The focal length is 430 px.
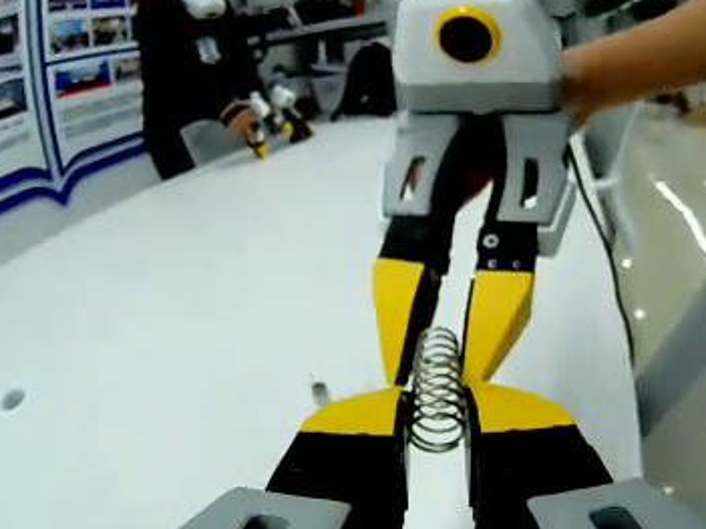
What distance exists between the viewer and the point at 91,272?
0.675m

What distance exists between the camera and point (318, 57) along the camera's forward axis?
130.56 inches

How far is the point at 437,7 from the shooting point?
144 mm

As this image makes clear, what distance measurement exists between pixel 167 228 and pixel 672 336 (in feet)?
2.817

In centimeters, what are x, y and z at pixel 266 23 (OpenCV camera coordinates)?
(-53.9, -133.1, 211.0)

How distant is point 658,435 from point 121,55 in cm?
273.0

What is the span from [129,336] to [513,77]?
511 millimetres

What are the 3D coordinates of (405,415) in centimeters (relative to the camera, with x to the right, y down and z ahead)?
(1.2, 3.8, 10.2)

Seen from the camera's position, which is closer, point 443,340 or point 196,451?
point 443,340

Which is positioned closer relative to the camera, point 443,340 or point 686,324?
point 443,340

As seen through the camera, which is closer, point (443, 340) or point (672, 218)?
point (443, 340)

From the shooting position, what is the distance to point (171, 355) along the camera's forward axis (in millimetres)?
447

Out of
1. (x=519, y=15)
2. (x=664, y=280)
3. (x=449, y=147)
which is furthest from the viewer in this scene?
(x=664, y=280)

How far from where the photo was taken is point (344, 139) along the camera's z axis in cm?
137.8

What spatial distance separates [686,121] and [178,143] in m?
4.934

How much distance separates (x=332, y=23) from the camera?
198.3 cm

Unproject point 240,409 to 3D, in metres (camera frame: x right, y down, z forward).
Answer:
(-0.104, 0.132, 0.363)

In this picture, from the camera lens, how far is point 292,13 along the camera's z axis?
2070 millimetres

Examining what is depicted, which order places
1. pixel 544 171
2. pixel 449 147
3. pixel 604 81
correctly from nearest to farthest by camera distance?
pixel 544 171 → pixel 449 147 → pixel 604 81

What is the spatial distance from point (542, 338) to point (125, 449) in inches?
15.77

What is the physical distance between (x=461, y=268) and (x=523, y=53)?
15.48 inches

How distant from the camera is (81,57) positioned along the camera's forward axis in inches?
70.52

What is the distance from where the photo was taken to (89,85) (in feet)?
6.206
